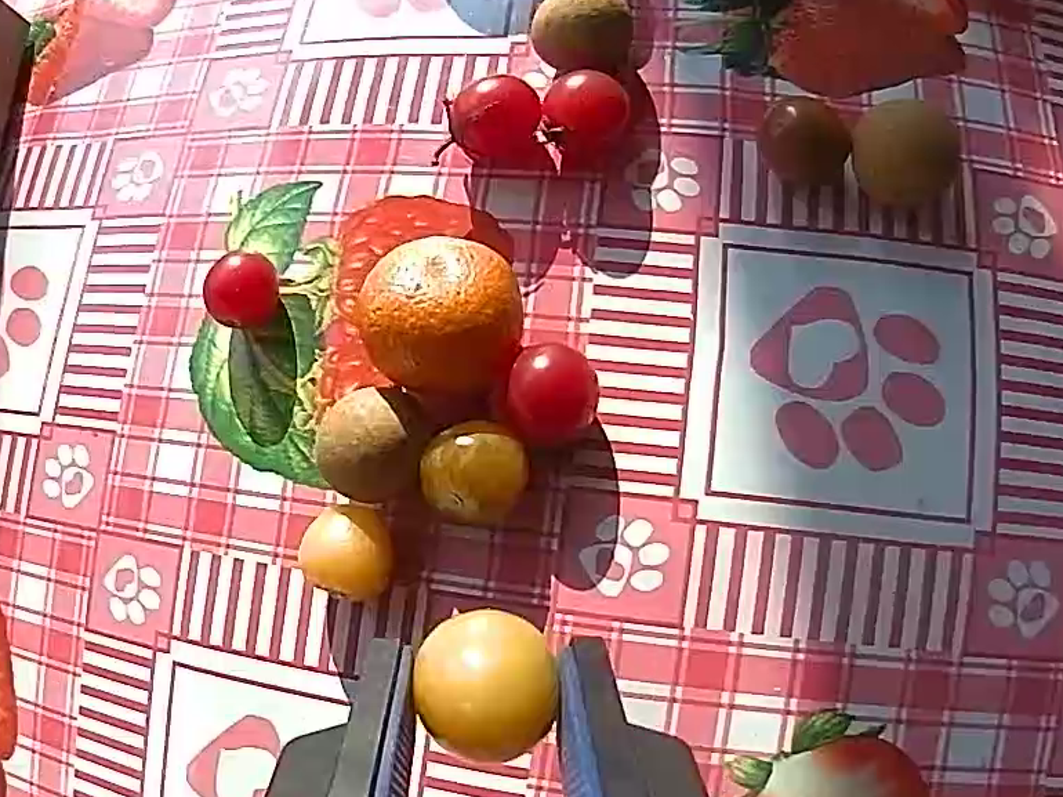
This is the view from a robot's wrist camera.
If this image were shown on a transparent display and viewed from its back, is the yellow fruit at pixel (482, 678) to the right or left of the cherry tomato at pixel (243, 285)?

left

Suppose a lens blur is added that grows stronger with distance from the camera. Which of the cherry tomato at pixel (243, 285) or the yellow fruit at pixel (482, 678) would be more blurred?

the cherry tomato

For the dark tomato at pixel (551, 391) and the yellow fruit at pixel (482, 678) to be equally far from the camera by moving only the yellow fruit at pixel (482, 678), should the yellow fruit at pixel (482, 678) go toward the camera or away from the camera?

away from the camera

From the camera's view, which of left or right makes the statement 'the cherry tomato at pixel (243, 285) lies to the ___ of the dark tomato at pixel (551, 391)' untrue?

right

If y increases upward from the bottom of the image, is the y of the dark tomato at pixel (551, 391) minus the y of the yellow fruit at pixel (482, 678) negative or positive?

positive

